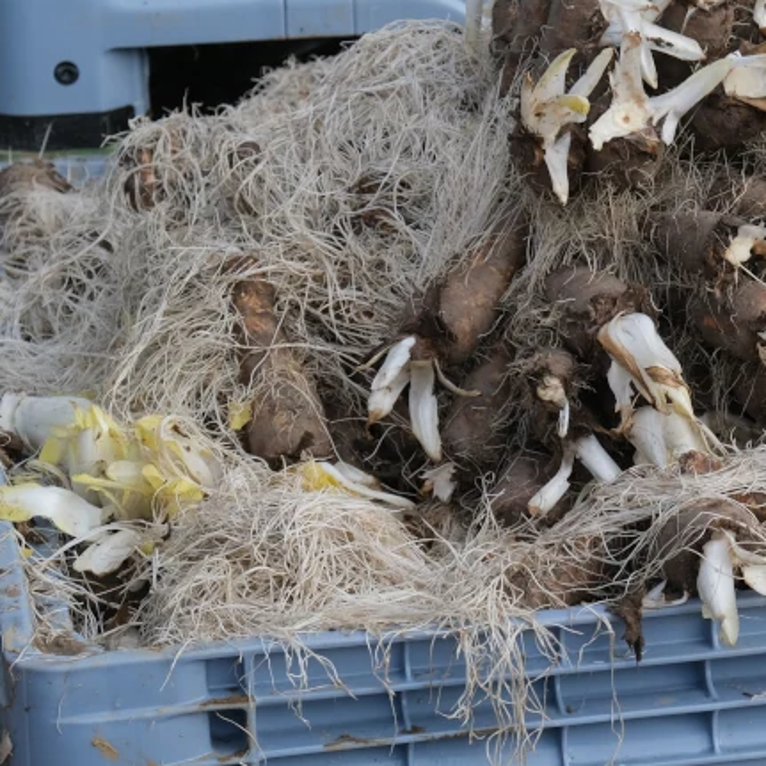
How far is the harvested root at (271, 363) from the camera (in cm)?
212.5
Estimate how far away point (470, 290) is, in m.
2.220
